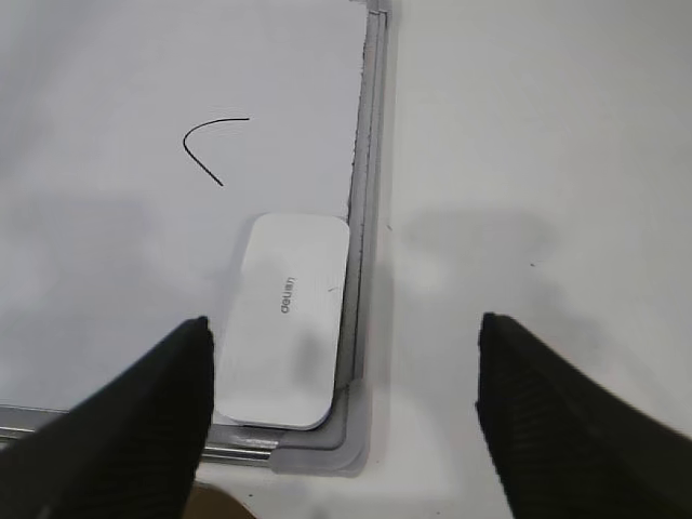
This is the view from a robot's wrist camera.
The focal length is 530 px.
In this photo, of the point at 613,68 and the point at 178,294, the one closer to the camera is the point at 178,294.
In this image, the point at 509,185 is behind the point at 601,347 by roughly 75 millimeters.
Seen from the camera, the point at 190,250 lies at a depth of 354 millimeters.
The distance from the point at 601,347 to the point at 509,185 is 133 millimeters.
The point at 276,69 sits 465 millimeters from the camera.
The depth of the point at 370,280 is 345 millimeters.
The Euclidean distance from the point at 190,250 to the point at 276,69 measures 196 millimeters.
